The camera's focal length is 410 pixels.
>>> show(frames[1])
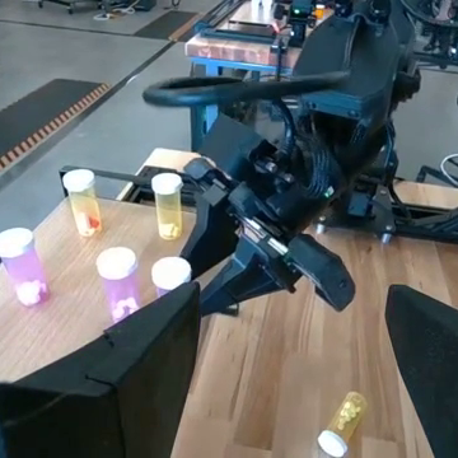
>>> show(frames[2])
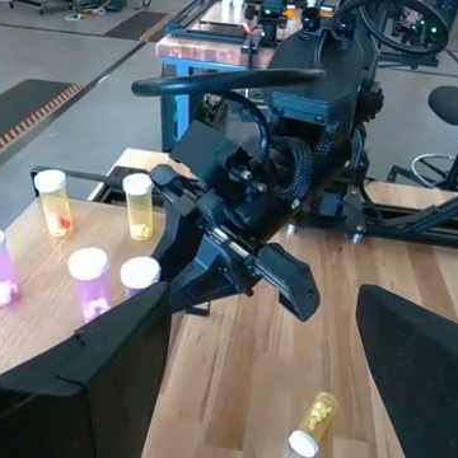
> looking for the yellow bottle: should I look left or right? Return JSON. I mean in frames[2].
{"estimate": "left"}
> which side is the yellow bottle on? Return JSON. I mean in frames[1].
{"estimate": "right"}
